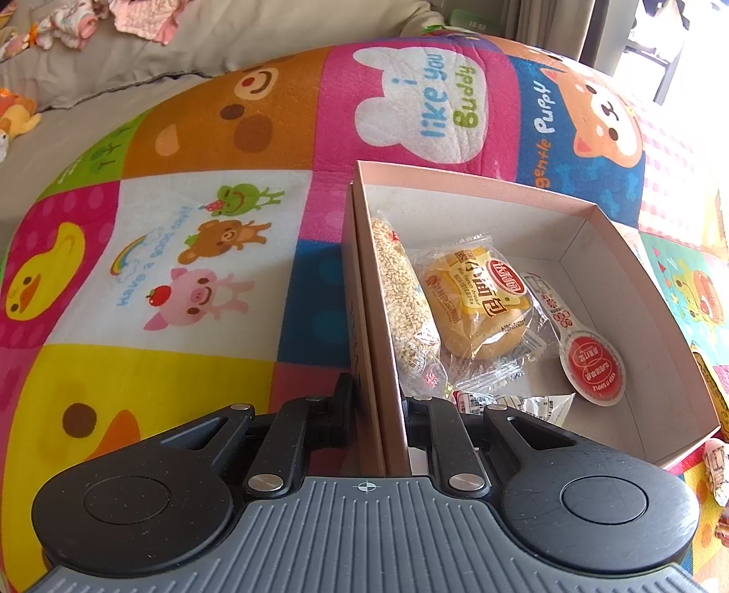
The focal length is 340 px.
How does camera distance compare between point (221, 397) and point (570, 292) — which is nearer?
point (221, 397)

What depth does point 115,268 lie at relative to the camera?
22.3 cm

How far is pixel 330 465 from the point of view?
0.131 m

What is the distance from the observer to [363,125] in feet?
0.919

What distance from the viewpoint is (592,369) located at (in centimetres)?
17.9

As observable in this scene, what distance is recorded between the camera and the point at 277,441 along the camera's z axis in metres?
0.072

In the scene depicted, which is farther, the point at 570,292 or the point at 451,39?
the point at 451,39

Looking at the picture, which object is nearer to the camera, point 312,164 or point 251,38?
point 312,164

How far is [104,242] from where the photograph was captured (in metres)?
0.252

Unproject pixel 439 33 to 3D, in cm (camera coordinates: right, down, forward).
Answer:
(12.7, -46.2, 44.5)

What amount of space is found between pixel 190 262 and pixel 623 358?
0.313 metres

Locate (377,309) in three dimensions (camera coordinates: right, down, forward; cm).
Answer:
(0.4, 0.3, 11.8)

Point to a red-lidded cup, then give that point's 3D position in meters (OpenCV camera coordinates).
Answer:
(592,365), at (0.146, 0.041, 0.181)

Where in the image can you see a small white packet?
(515, 404)

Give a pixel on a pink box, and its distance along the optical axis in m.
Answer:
(606, 228), 0.201 m

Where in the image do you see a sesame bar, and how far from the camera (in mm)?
[403,292], 164 mm

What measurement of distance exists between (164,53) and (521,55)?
91.3 centimetres

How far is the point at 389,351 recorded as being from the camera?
0.103 meters

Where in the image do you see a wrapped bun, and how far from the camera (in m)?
(479, 301), 0.173 m

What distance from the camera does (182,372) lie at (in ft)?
0.524

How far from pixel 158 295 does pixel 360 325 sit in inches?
5.94

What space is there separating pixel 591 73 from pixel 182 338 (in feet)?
1.837
